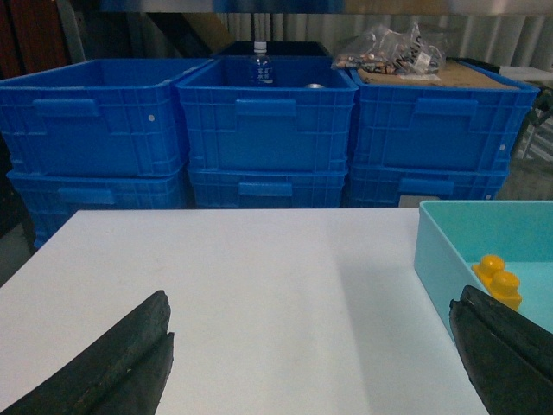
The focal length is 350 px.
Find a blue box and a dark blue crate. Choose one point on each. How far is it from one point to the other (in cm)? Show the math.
Blue box: at (287, 125), depth ≈ 62.4 cm
Dark blue crate: at (408, 127), depth ≈ 65.6 cm
Difference in the image plane ≈ 22.8 cm
Depth difference = 65.6 − 62.4 = 3.2 cm
Total distance = √(difference in the image plane² + depth difference²) = √(22.8² + 3.2²) = 23.0 cm
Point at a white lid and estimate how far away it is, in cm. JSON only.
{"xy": [260, 47], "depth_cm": 86.0}
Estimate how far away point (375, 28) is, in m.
0.800
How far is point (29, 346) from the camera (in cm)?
38.6
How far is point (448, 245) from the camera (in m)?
0.380
